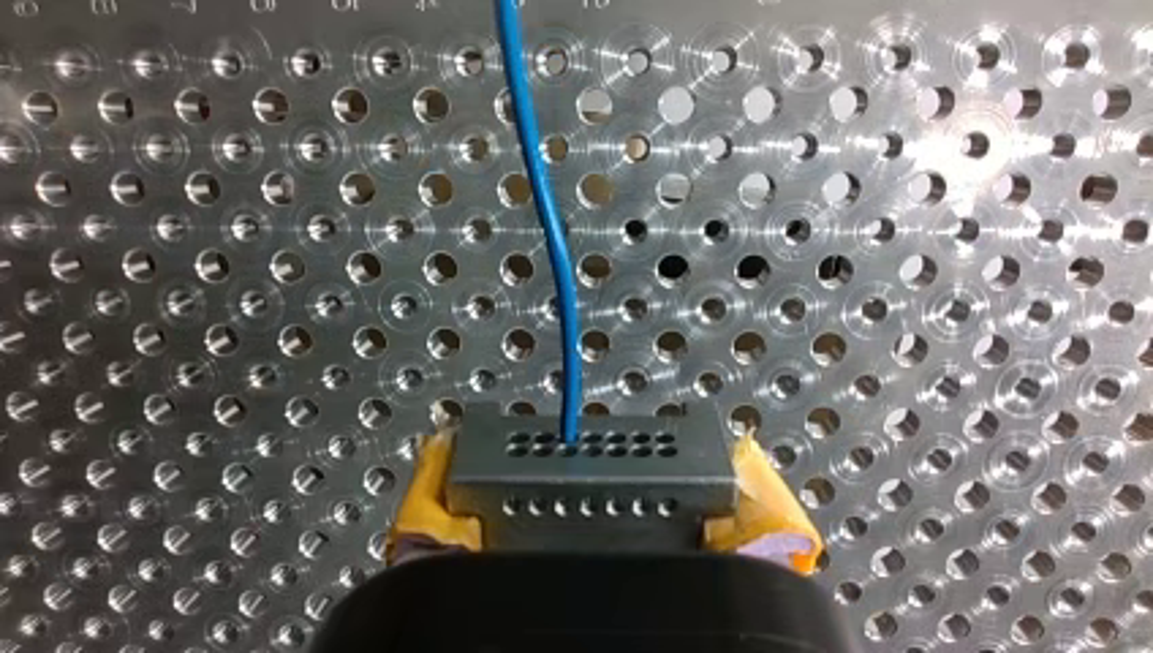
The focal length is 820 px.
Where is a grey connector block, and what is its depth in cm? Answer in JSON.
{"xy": [621, 491], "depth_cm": 12.4}
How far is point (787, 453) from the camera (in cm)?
22.2
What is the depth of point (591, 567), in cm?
8.8
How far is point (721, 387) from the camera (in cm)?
21.6
